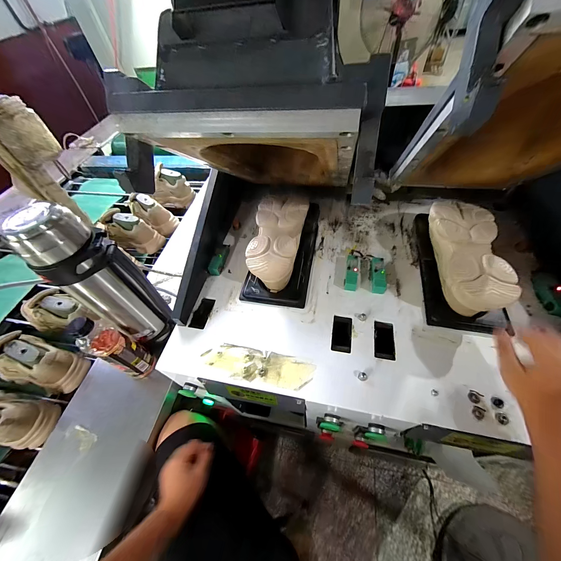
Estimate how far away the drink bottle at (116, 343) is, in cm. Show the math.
Opposite edges: (68, 327), (155, 365)
Actual size parallel to the image plane ≈ 21.2 cm
Size in pixels = sqrt((155 - 68)^2 + (365 - 327)^2) = 95 px
Focal length ≈ 250 px
Depth = focal length * actual size / size in pixels = 250 * 21.2 / 95 = 55.8 cm
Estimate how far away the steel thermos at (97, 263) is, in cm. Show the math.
Opposite edges: (9, 215), (173, 327)
Actual size parallel to the image plane ≈ 41.5 cm
Size in pixels = sqrt((173 - 9)^2 + (327 - 215)^2) = 199 px
Depth = focal length * actual size / size in pixels = 250 * 41.5 / 199 = 52.1 cm
